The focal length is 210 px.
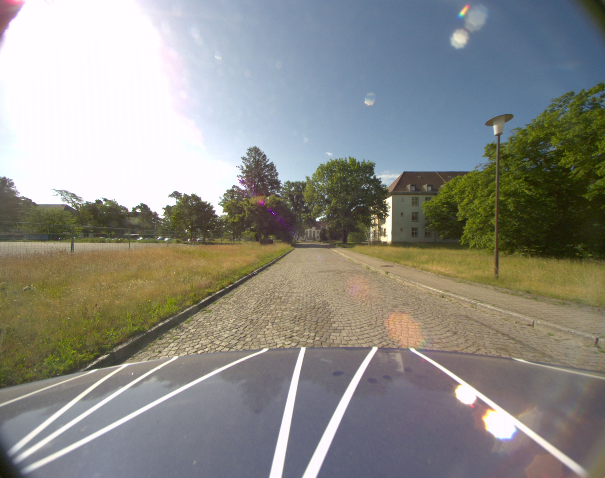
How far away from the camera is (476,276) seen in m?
7.85

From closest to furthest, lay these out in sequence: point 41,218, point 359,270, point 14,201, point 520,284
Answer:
point 520,284, point 359,270, point 41,218, point 14,201

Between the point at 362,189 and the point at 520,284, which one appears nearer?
the point at 520,284

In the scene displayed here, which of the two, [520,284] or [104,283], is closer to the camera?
[104,283]

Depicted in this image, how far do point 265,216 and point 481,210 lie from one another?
36383 mm

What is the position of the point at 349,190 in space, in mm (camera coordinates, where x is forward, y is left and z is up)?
(39489, -8420, 9367)

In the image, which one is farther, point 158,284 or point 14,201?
point 14,201

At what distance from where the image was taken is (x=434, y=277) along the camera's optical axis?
8.88m

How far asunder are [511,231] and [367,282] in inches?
691

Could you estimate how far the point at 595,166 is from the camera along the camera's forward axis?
39.5 ft

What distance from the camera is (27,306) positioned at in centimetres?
392

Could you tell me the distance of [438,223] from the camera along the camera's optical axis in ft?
133

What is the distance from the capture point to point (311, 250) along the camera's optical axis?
28541 mm

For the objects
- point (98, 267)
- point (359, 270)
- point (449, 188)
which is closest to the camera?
point (98, 267)

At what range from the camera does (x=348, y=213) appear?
40024mm

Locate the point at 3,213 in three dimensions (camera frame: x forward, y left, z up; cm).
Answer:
(6653, 9402, 863)

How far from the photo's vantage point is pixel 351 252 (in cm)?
2449

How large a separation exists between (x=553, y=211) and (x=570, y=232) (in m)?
1.74

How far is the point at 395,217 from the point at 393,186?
9.74 metres

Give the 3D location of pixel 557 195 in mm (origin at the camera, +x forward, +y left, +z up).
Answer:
(16233, -19350, 3478)

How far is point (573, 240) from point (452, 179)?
3279cm

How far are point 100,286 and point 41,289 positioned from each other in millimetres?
1008

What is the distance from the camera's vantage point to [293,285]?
25.3ft
